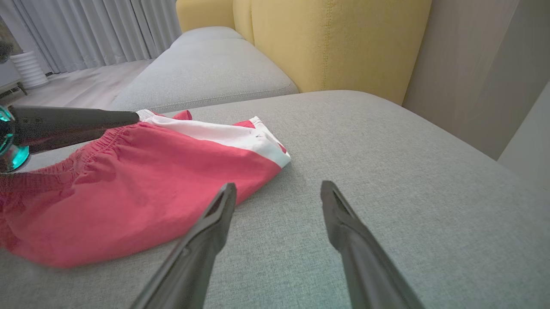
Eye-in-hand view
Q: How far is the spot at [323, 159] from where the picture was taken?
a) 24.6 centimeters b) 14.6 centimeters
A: a
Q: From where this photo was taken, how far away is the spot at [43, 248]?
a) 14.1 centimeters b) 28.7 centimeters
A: a
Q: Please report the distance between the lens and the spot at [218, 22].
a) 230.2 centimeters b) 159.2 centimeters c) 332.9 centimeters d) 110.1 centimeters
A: a
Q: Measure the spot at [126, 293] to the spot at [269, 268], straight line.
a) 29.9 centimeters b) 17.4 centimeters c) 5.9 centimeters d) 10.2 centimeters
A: d
